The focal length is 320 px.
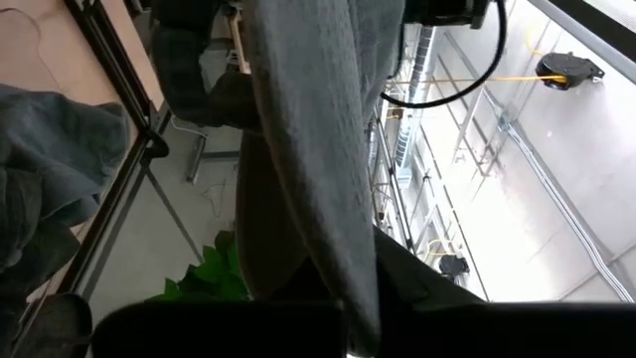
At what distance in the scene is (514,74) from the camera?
2.874 metres

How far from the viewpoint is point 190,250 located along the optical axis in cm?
331.7

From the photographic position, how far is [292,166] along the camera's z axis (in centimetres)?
6.5

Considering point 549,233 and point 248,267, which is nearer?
point 248,267

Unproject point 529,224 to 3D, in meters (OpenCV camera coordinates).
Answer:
(1.895, 0.388, 2.896)

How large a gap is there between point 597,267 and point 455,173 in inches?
78.68

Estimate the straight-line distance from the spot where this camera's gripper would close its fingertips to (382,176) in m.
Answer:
5.126

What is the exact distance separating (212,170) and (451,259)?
3.163 m

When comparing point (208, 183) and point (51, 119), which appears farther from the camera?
point (208, 183)

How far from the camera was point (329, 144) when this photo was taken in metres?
0.073

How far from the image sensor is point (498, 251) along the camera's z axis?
3.367m

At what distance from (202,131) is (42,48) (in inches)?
128.68

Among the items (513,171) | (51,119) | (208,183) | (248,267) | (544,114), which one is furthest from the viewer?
(208,183)

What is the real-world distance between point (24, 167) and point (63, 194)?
0.139 feet

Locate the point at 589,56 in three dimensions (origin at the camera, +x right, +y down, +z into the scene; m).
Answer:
(1.811, -0.841, 2.141)

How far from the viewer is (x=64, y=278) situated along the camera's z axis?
1.758 feet

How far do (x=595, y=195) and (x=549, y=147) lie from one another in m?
0.518

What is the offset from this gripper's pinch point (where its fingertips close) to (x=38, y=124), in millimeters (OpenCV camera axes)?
(-338, -84, 260)

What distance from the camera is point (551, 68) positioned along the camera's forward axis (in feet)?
7.029

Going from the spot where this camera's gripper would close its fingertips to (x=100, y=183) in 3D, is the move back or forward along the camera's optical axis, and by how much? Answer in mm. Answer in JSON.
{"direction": "forward", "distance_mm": 291}

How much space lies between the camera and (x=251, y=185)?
0.104 meters

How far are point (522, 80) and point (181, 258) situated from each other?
349.9cm

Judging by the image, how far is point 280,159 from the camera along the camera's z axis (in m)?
0.065

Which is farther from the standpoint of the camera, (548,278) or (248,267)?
(548,278)

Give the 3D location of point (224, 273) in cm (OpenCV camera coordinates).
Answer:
(-10.4, 10.0, 34.8)

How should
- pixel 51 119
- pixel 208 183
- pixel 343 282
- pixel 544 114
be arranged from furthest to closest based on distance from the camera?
pixel 208 183 > pixel 544 114 > pixel 51 119 > pixel 343 282

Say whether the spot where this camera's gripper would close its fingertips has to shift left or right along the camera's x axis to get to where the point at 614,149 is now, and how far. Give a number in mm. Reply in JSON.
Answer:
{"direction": "right", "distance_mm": 1868}
